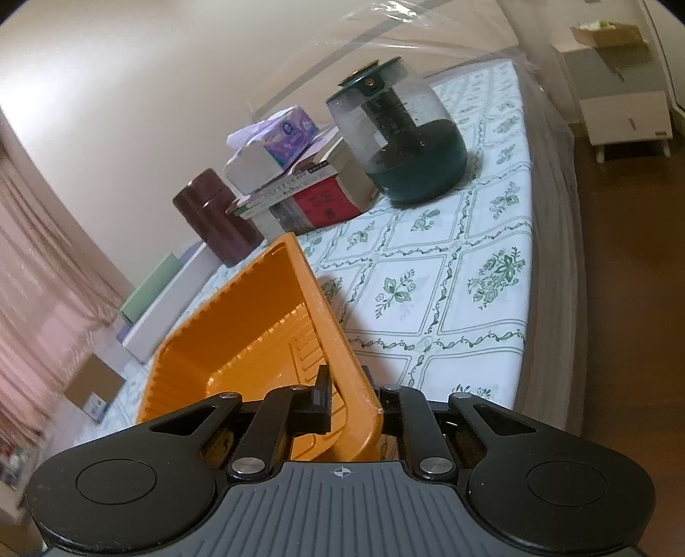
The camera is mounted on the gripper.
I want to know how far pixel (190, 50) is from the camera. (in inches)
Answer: 55.2
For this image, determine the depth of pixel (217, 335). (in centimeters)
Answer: 33.0
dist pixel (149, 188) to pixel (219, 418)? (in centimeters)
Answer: 165.6
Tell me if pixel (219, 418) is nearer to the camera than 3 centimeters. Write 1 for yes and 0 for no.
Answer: 0
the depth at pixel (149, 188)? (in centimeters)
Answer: 132.3
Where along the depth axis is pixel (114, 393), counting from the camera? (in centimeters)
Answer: 53.2
